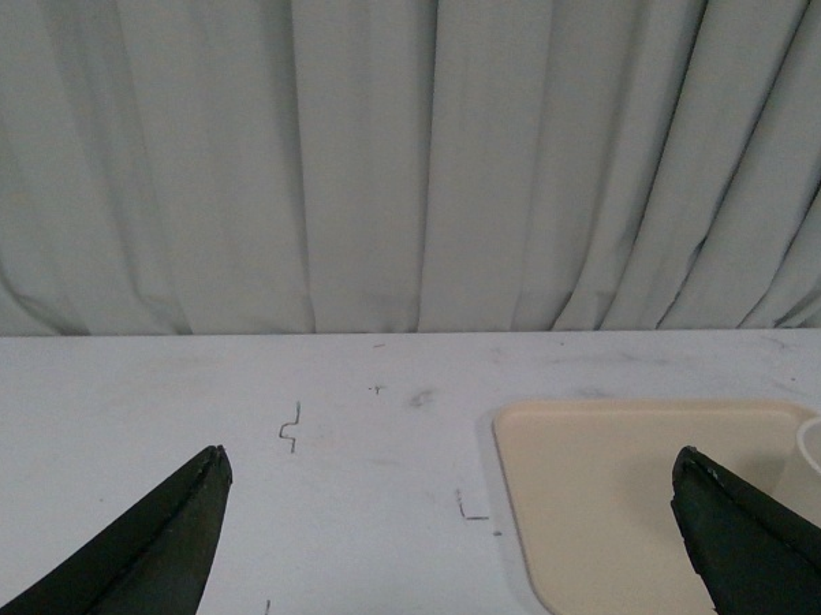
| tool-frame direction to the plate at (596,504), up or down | down |
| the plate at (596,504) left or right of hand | right |
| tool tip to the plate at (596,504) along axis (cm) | 22 |
